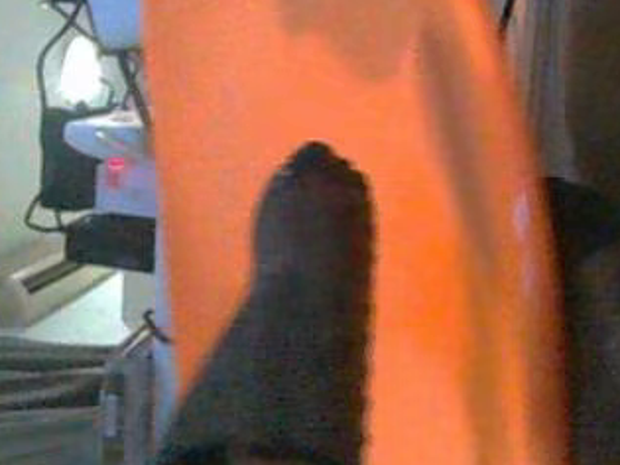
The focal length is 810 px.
- distance from camera to the point at (146, 322)? A rough figure will do.
- 572 millimeters
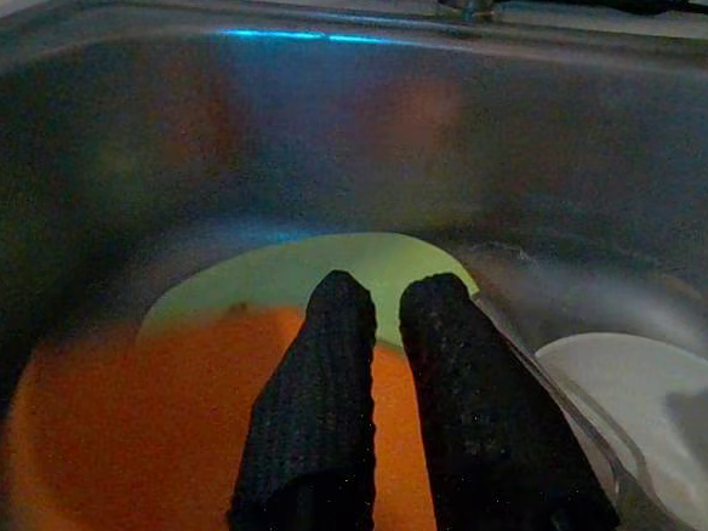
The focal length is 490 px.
- distance from camera to the point at (354, 344)? A rough figure will do.
- 76 millimeters
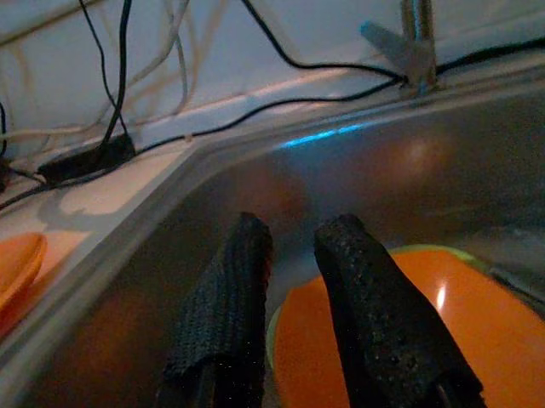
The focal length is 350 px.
- distance from camera to the point at (376, 42)? A rough figure will do.
- 308 millimeters
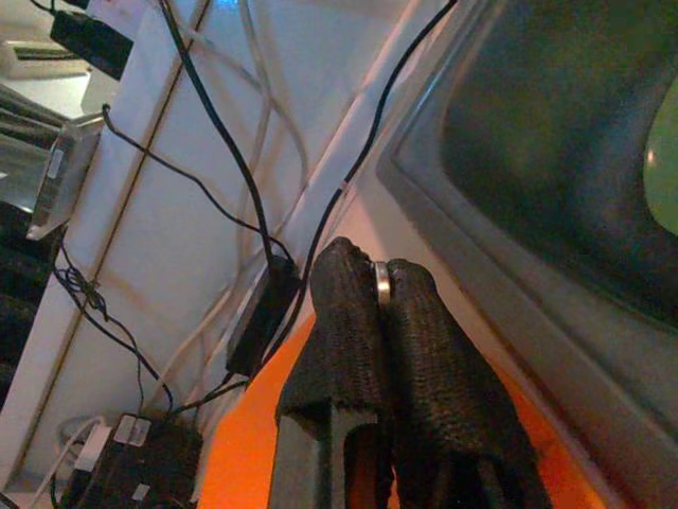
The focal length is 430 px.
- distance from camera to the point at (104, 50)? A rough figure will do.
- 422 millimeters
